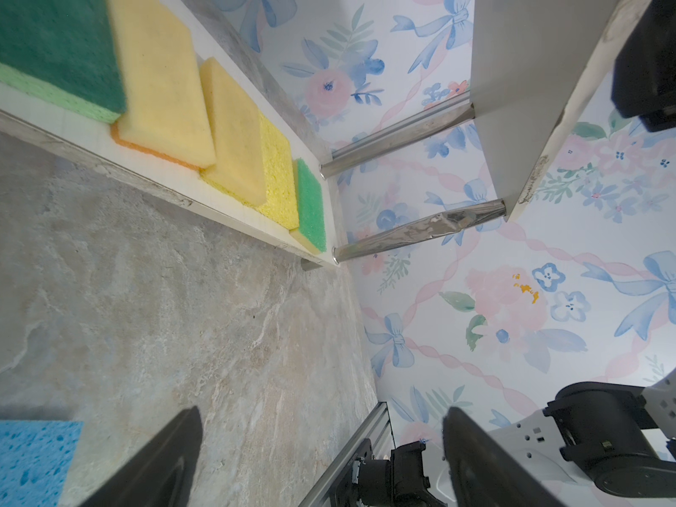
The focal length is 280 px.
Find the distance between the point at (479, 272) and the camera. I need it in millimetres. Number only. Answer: 770
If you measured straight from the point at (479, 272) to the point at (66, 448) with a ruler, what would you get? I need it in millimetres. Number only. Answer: 814
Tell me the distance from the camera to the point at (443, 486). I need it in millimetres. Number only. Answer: 424
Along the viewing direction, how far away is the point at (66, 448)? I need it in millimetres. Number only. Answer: 154
